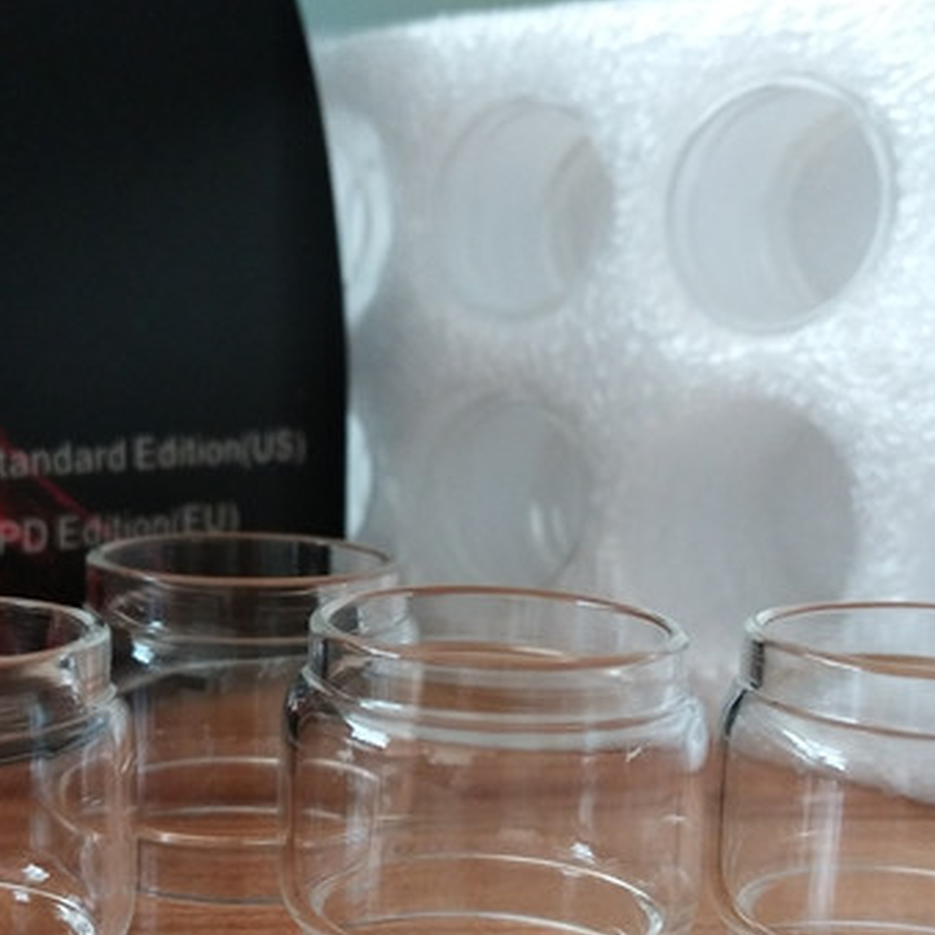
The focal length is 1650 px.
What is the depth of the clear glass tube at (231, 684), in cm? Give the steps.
Edges: (240, 532), (240, 903)
Real span ≈ 3.2 cm
Span in the image = 903 − 532 = 371 px
Distance from the camera = focal length × real span ÷ span in the image = 1650 × 3.2 ÷ 371 = 14.2 cm
